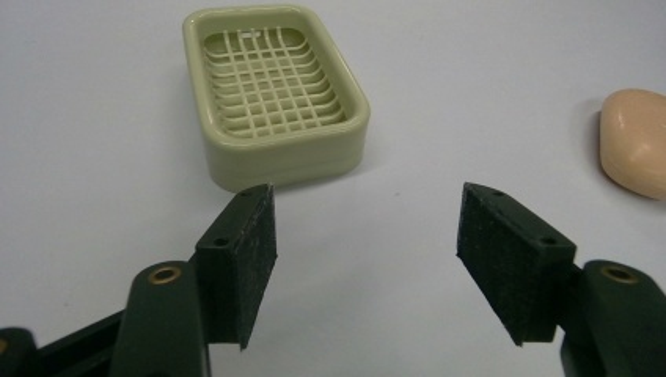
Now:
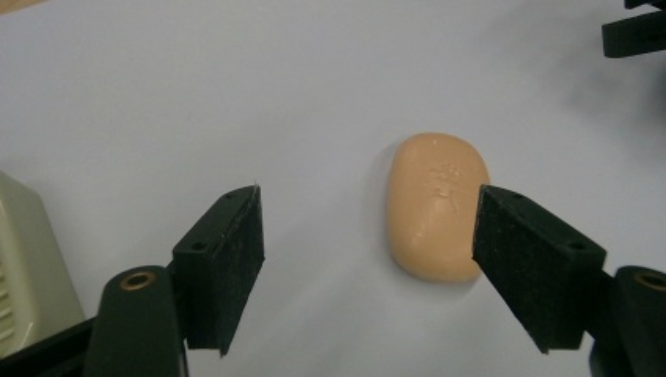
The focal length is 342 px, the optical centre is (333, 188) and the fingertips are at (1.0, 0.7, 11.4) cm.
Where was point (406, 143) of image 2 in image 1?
[611, 98]
